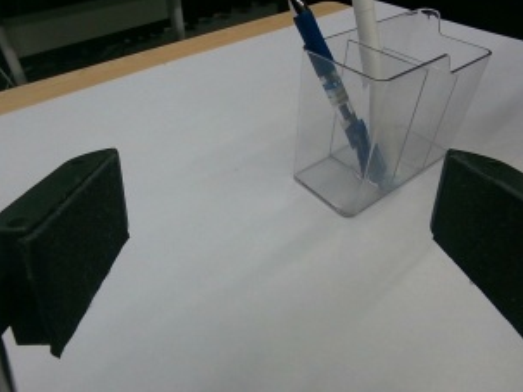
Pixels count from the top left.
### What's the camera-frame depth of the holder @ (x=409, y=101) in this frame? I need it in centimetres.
Around 21.7 centimetres.

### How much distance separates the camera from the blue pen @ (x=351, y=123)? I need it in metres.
It's about 0.219 metres away.

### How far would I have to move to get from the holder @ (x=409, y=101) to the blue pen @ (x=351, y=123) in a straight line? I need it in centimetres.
They're about 3.6 centimetres apart.

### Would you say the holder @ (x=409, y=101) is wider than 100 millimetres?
yes

